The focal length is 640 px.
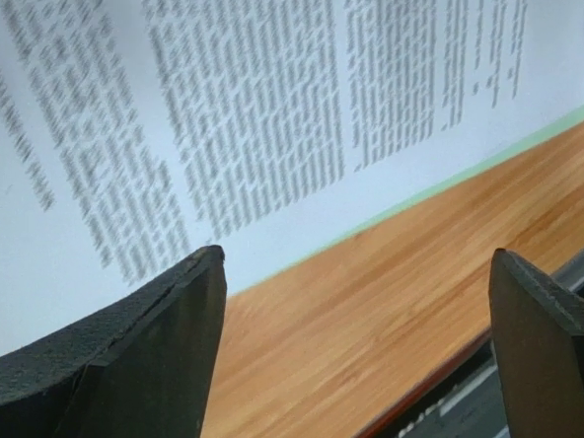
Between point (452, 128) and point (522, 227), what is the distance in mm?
120

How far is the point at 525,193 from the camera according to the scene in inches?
14.16

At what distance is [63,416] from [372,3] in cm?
19.0

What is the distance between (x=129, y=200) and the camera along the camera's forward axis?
215 mm

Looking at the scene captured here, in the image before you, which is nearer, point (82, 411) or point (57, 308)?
point (82, 411)

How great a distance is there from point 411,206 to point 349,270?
4.2cm

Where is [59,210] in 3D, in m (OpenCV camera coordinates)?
(-0.070, -0.003, 0.203)

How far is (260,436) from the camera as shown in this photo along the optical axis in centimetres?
33.6

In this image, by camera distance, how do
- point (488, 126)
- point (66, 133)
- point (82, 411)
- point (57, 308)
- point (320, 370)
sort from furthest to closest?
point (320, 370), point (488, 126), point (57, 308), point (66, 133), point (82, 411)

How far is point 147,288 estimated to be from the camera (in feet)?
0.383

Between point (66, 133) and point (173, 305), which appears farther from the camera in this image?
point (66, 133)

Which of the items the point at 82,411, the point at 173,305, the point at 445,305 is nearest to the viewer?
the point at 82,411

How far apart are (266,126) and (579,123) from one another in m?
0.213

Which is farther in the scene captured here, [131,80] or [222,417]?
[222,417]

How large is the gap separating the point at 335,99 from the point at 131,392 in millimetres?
170

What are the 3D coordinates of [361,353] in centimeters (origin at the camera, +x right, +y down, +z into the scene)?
(3.8, 7.3, 35.0)

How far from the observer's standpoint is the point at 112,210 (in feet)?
0.702

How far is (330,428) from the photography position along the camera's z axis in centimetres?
37.4

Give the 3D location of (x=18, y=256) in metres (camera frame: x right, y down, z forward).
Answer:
(-0.083, 0.011, 0.205)

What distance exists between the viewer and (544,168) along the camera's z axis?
356 millimetres

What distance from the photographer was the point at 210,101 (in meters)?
0.210

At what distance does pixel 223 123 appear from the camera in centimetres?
21.8
